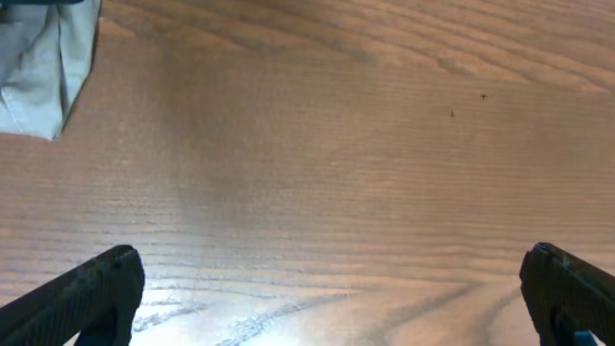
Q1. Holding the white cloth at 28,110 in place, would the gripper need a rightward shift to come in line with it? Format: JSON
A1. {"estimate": false}

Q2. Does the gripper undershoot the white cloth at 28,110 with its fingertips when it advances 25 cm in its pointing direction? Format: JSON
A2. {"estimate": false}

